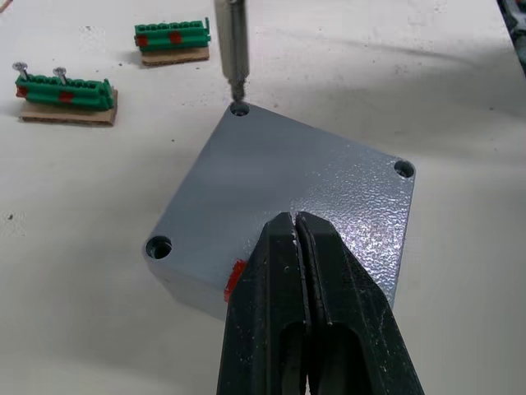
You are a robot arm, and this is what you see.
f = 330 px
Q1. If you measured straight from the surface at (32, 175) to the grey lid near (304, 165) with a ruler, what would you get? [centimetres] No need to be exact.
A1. ~15 centimetres.

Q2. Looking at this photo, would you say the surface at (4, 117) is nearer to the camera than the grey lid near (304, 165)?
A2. No.

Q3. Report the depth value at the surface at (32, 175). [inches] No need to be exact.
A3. ~7 inches.

